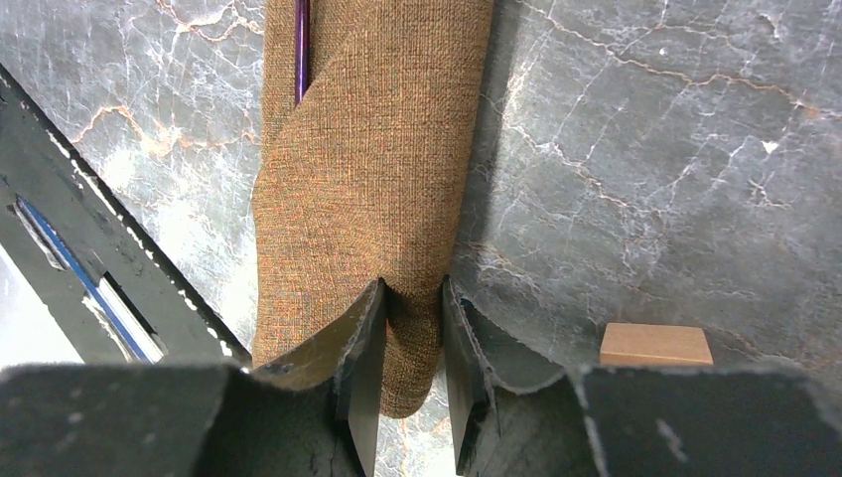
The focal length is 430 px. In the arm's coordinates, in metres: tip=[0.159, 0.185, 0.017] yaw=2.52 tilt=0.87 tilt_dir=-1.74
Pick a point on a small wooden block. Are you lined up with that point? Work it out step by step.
Small wooden block: at (661, 345)
Going straight down, the gripper lands at: (414, 288)
Offset right in the image ~ 0.076 m
Offset up in the image ~ -0.006 m
Image right, in the arm's axes = (cos(yaw), sin(yaw)) = (cos(2.52), sin(2.52)) = (-0.813, 0.582)
Image up, in the arm's axes = (-sin(yaw), cos(yaw)) = (-0.582, -0.813)
Move = offset right * image right + offset up * image up = 0.076 * (-0.813, 0.582) + (-0.006) * (-0.582, -0.813) = (-0.058, 0.049) m
Goal = tip + move = (0.159, 0.185) + (-0.058, 0.049) = (0.101, 0.234) m
Distance to move = sqrt((-0.058)**2 + 0.049**2) = 0.076 m
Lined up (within 0.02 m)? 0.076 >= 0.02, so no
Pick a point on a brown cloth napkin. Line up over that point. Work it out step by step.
Brown cloth napkin: at (360, 184)
Going straight down, the gripper lands at: (414, 288)
Offset right in the image ~ -0.008 m
Offset up in the image ~ 0.036 m
Image right, in the arm's axes = (cos(yaw), sin(yaw)) = (cos(2.52), sin(2.52)) = (-0.813, 0.582)
Image up, in the arm's axes = (-sin(yaw), cos(yaw)) = (-0.582, -0.813)
Move = offset right * image right + offset up * image up = -0.008 * (-0.813, 0.582) + 0.036 * (-0.582, -0.813) = (-0.014, -0.034) m
Goal = tip + move = (0.159, 0.185) + (-0.014, -0.034) = (0.145, 0.151) m
Distance to move = sqrt((-0.014)**2 + (-0.034)**2) = 0.037 m
Lined up before the move (within 0.02 m)? 0.037 >= 0.02, so no
